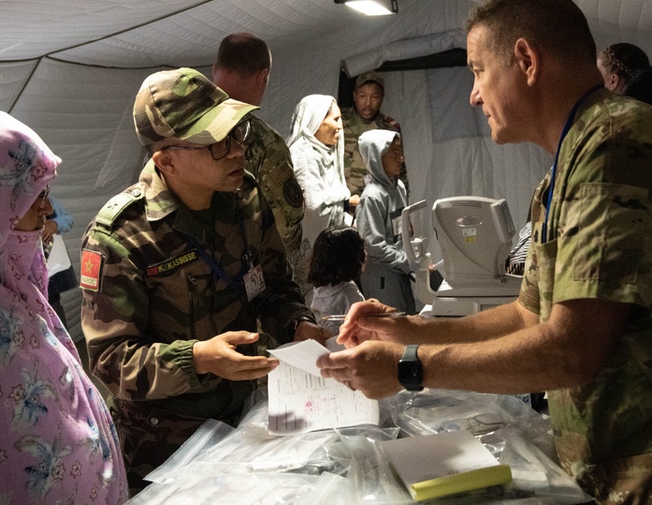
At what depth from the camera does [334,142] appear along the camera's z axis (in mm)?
4915

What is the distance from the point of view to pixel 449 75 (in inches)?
283

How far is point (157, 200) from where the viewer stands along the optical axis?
6.68 feet

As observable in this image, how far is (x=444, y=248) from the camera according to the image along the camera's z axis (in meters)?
3.05

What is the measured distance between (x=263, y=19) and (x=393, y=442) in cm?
504

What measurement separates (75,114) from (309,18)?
80.5 inches

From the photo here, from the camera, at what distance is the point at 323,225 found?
4.80 metres

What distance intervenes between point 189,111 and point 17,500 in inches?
38.3

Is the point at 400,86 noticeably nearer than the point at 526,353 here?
No

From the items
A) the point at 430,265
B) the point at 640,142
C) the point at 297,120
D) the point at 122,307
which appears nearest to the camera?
the point at 640,142

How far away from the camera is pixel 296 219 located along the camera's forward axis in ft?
12.6

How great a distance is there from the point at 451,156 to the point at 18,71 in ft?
12.5

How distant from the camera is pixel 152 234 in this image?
200cm

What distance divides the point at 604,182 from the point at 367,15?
6086mm

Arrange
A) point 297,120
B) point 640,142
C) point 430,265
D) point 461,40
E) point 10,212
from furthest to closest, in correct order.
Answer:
point 461,40
point 297,120
point 430,265
point 10,212
point 640,142

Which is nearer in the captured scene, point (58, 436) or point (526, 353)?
point (526, 353)

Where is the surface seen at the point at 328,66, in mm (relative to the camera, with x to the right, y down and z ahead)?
(24, -1681, 7292)

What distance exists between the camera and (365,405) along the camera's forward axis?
1671mm

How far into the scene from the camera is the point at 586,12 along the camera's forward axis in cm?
466

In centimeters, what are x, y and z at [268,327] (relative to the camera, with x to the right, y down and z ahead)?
(-16, 20, 217)

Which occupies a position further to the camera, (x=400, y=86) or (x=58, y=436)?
(x=400, y=86)

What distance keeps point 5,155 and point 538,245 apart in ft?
3.44

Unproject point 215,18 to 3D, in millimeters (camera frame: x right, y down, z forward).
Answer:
(-741, -1568, 5387)
